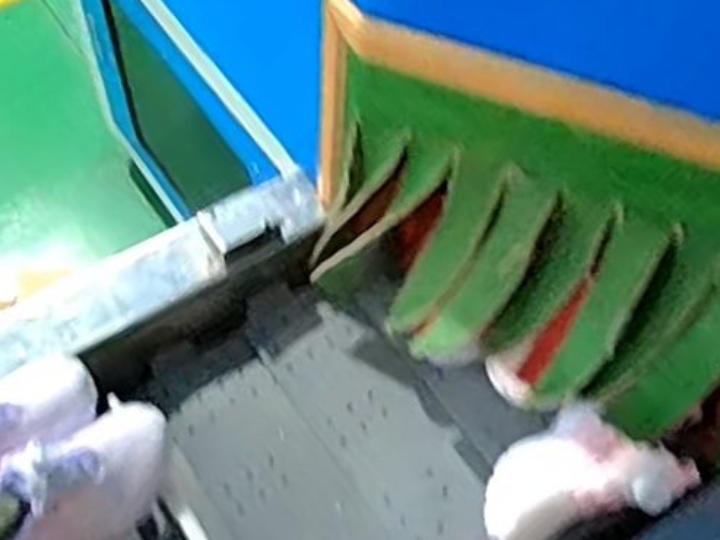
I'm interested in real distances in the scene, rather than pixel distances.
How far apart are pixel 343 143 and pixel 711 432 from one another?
0.430 metres

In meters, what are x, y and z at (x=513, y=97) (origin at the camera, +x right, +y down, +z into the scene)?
(0.132, -0.149, 0.795)

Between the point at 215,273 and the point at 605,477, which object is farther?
the point at 215,273

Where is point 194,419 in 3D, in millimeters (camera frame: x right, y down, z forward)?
(-170, 154, 932)

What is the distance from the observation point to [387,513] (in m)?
0.877

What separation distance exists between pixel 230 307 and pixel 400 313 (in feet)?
0.636

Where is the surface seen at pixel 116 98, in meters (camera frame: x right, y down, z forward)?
(-0.453, -0.317, 1.699)

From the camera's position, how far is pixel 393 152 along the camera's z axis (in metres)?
0.865

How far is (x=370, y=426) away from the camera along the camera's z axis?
3.065 ft

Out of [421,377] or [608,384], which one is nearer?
[608,384]

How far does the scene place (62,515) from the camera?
2.380 feet

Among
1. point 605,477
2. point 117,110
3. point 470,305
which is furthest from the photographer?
point 117,110

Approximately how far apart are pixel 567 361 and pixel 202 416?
0.372m

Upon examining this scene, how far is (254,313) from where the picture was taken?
98.0 centimetres

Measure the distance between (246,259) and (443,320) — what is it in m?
0.235

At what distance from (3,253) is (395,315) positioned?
1.274m

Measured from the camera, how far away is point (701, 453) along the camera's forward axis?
813 millimetres

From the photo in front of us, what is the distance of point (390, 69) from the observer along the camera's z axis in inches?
31.61

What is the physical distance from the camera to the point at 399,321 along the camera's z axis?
35.63 inches

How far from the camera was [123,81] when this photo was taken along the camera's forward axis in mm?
1671

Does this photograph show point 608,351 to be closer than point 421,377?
Yes

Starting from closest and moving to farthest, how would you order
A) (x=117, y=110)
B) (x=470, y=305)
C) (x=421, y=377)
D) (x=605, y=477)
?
(x=605, y=477)
(x=470, y=305)
(x=421, y=377)
(x=117, y=110)

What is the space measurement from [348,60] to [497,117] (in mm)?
141
